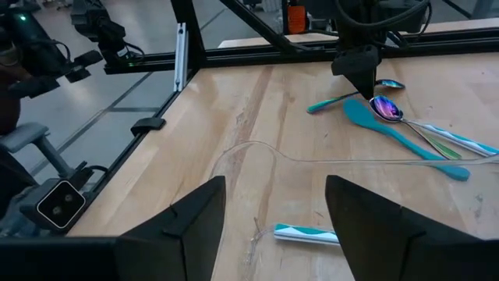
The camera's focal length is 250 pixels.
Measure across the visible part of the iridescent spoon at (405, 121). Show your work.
Real span: about 13.3 cm
Endpoints: (371, 99), (460, 158)
Span in the image = sqrt((460 - 371)^2 + (158 - 99)^2) = 107 px
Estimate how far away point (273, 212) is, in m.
0.276
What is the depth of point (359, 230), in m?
0.079
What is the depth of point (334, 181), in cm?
9.9
